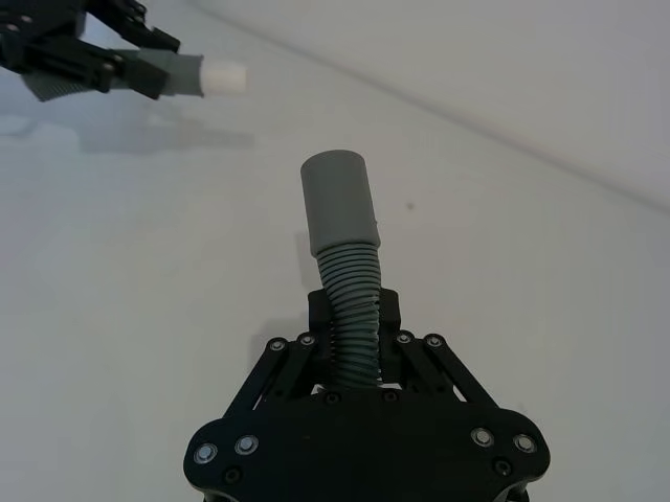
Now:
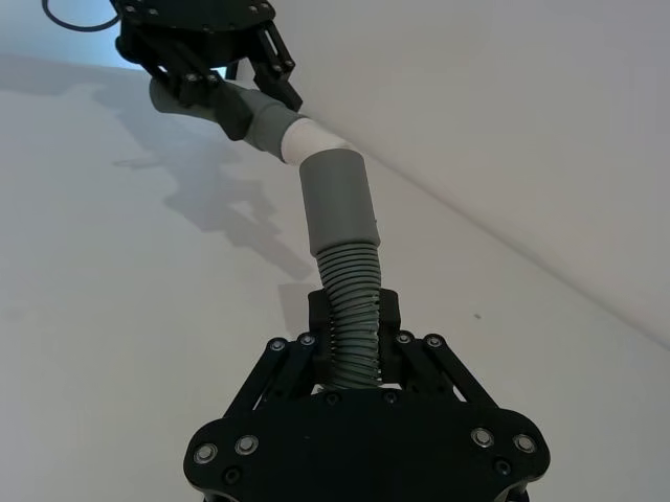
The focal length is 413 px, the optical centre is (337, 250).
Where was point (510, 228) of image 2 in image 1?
[440, 98]
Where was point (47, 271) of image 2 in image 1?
out of view
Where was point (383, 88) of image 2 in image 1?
out of view
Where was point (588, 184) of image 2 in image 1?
[513, 28]
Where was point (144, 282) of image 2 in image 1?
[17, 259]
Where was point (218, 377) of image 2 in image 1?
[116, 346]
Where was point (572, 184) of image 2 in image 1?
[496, 32]
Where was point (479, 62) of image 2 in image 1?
out of view
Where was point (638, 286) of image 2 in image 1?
[576, 133]
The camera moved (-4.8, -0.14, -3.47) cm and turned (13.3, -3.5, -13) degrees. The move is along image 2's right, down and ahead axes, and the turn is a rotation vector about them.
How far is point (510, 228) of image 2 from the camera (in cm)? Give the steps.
Same point in image 1: (440, 98)
Lens distortion: small
Without the rotation = (440, 98) rotated by (-13.3, 3.5, 13) degrees = (482, 226)
Disparity in x = 482 - 510 = -28 px
Pixels from centre = 482 - 337 = 145 px
Depth = (focal length · move right - pixels from centre · move ahead) / disparity = (413 · (-4.8) - 145 · (-3.47)) / (-28) = (-1982.4 - (-503.15)) / (-28) = -1479.25 / (-28) = 52.8 cm
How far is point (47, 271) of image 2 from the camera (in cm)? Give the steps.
Same point in image 1: out of view, so can't triangulate
Estimated depth ≈ 28.6 cm
